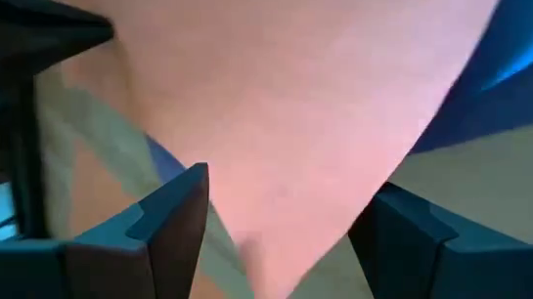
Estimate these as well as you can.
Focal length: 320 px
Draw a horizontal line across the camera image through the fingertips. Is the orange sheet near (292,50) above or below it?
Above
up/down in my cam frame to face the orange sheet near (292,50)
Up
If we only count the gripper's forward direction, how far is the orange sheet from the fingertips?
4.8 centimetres
